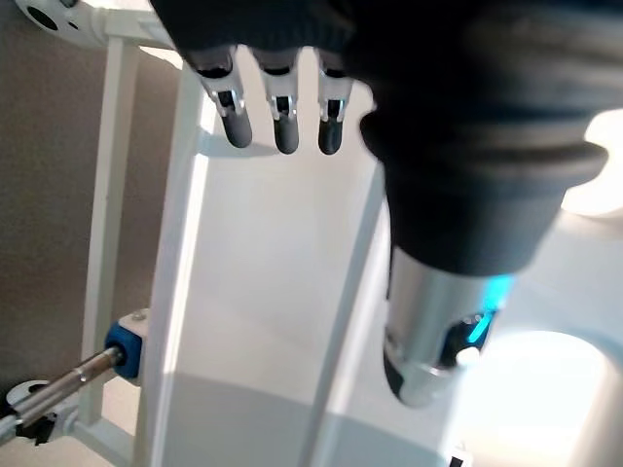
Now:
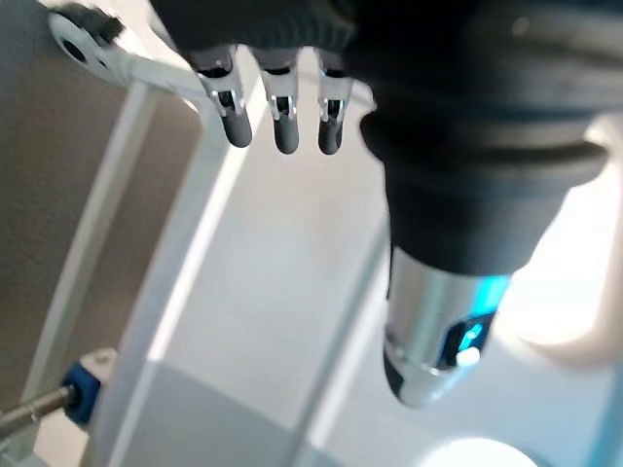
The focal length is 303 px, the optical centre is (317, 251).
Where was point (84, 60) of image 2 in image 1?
[54, 27]
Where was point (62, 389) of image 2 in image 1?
[107, 351]
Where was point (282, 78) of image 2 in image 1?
on the gripper
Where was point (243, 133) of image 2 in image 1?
on the gripper
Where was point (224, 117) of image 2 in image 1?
on the gripper
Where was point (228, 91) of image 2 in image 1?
on the gripper
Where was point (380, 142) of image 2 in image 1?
on the gripper
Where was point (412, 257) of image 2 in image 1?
on the gripper
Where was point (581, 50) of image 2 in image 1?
on the gripper
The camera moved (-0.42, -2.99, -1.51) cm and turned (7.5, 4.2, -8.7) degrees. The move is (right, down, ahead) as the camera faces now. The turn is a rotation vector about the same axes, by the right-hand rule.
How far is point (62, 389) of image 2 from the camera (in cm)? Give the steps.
Same point in image 1: (107, 351)
Lens distortion: small
With the camera's turn undone = (107, 351) rotated by (-7.5, -4.2, 8.7) degrees = (43, 365)
Shift in y = 365 - 389 = -24 px
Pixels from centre = 365 - 251 = 114 px
Depth = (focal length · move down - pixels from centre · move ahead) / shift = (303 · (-2.99) - 114 · (-1.51)) / (-24) = (-905.97 - (-172.14)) / (-24) = -733.83 / (-24) = 30.6 cm
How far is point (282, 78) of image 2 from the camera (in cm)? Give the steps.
Same point in image 1: it moves with the camera, so can't triangulate
Estimated depth ≈ 13.7 cm
